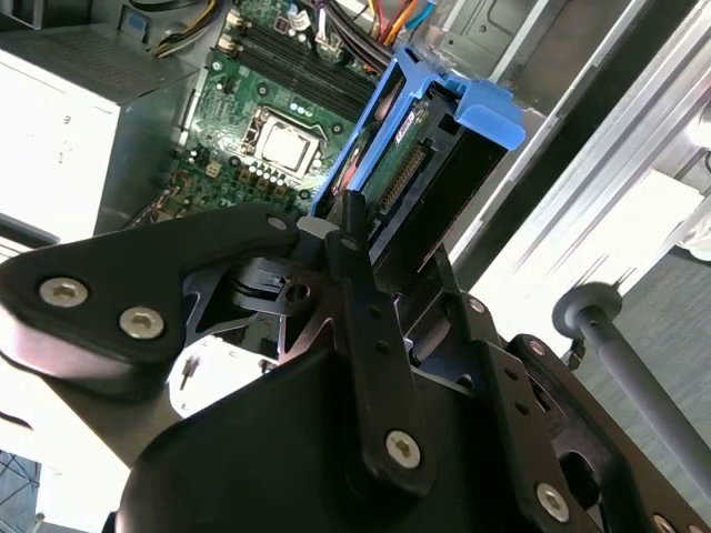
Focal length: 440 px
Give the depth of the surface at (662, 396) relative to the camera.
Answer:
0.452 metres.
Give me the range from the camera to the surface at (273, 360).
Answer:
0.355 metres.
Between the surface at (706, 188) and the surface at (197, 315), which is at greater depth?
Answer:
The surface at (706, 188).
Give me the depth of the surface at (561, 221).
Answer:
0.472 metres.
